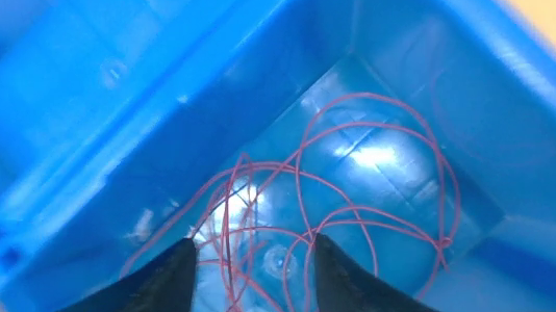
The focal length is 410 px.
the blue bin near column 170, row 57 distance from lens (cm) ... 13.5
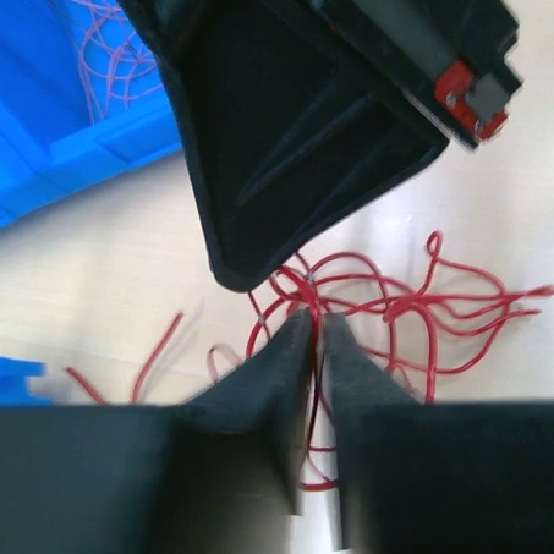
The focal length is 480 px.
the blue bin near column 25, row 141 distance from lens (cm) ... 26.6
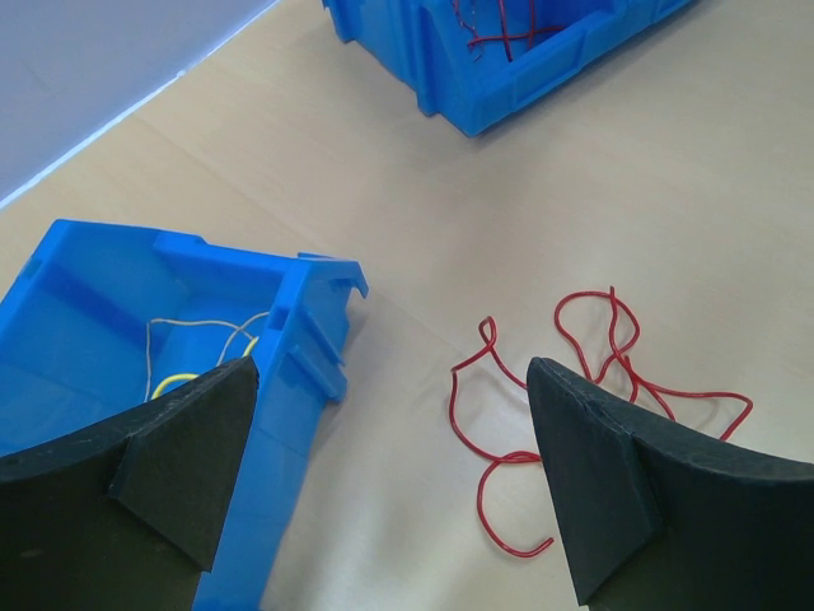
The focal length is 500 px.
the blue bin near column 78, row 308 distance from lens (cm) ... 27.9
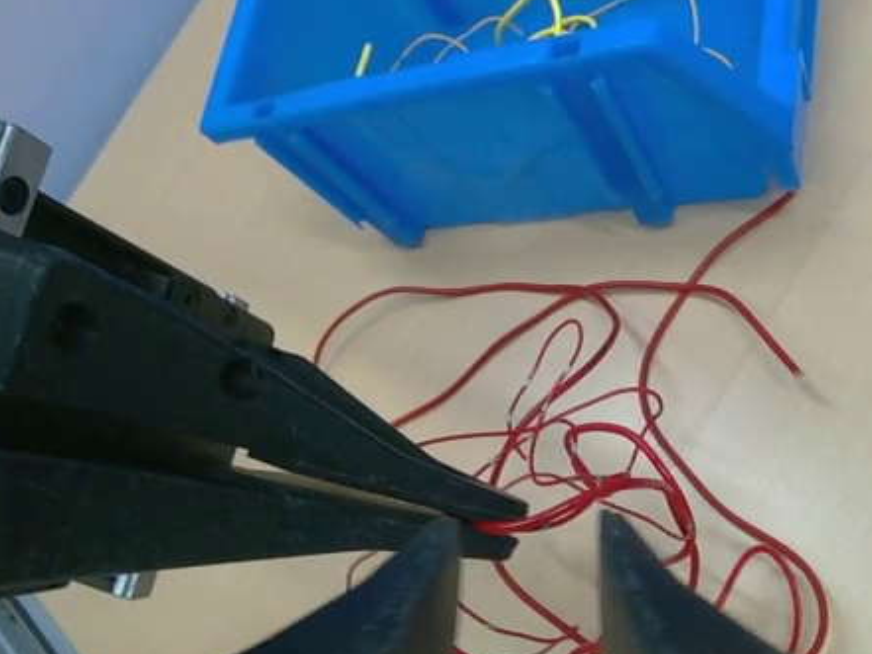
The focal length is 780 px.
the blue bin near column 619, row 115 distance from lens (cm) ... 27.5
